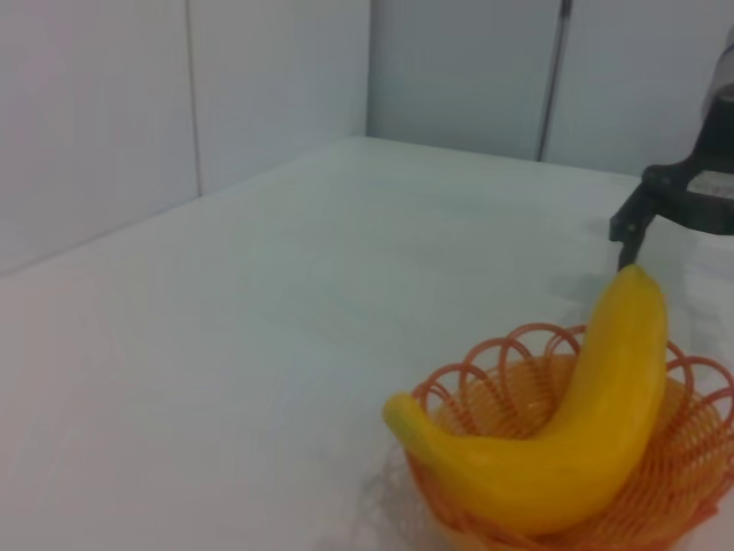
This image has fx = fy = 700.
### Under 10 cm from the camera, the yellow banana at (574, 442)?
no

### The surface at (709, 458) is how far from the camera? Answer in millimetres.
It's 309 mm away.

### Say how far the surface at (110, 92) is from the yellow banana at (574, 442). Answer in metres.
Looks like 0.43 m.

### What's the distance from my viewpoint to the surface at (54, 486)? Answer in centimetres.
31 cm, roughly.

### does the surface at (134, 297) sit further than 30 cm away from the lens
yes

